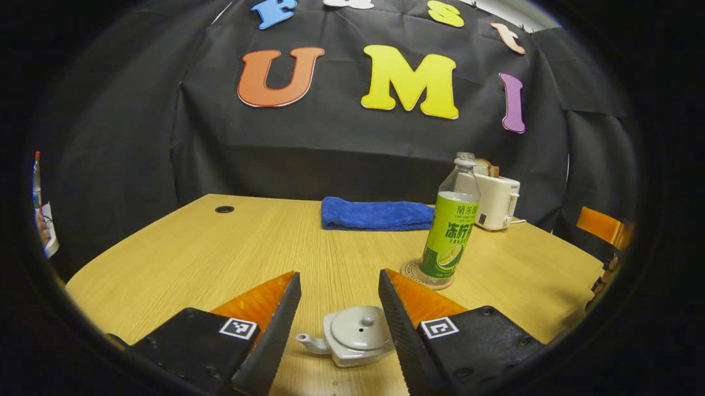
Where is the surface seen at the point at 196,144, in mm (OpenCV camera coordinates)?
(-573, -221, 564)

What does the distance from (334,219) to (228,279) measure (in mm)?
265

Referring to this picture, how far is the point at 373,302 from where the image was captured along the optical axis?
21.7 cm

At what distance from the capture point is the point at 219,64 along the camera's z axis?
1.636 feet

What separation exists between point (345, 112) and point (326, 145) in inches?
5.25

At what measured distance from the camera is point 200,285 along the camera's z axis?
18.6 centimetres

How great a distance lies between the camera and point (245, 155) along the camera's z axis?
0.582 metres

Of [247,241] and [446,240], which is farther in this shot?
[247,241]

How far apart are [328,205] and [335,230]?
10.2 centimetres

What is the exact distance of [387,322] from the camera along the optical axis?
0.105 meters

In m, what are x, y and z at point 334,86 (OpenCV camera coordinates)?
(-0.052, -0.405, 0.559)

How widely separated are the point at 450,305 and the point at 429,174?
58.3 centimetres

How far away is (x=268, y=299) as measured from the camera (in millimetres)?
98

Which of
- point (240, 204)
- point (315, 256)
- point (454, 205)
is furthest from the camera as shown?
point (240, 204)

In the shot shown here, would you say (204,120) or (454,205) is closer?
(454,205)

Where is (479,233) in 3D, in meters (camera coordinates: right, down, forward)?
(0.322, 0.104, 0.435)

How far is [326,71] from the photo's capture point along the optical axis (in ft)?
1.805

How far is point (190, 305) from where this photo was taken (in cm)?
14.6

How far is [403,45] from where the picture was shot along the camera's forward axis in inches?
20.62

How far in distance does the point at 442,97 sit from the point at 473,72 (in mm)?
225

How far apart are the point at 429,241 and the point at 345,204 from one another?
0.324 metres

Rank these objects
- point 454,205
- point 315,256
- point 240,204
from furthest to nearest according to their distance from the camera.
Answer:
point 240,204 > point 315,256 > point 454,205
